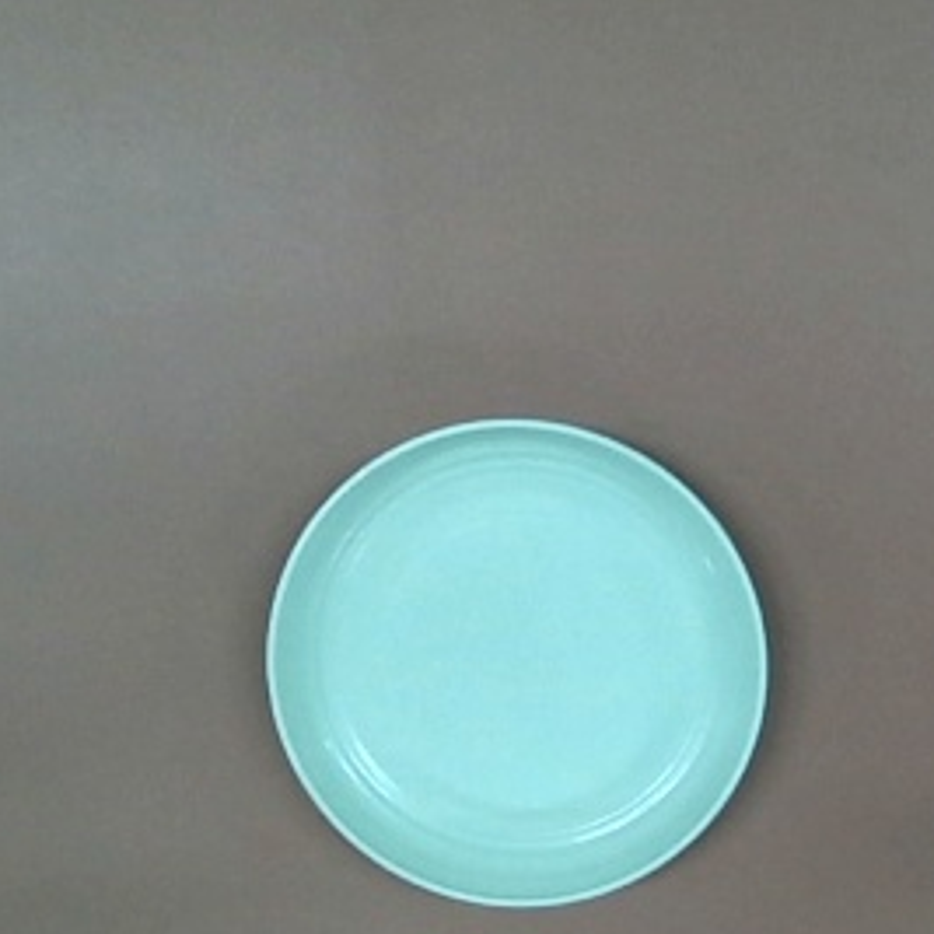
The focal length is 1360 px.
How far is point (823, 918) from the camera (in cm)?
58.0
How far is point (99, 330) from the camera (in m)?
0.54
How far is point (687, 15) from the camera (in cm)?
51.4
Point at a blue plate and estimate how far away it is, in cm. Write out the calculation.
Position in the image: (515, 620)
Edge pixels: (271, 662), (764, 662)
Apparent span = 764 - 271 = 493 px
True span ~ 19.7 cm
Distance from the camera = focal length * true span / apparent span = 1360 * 19.7 / 493 = 54.3 cm
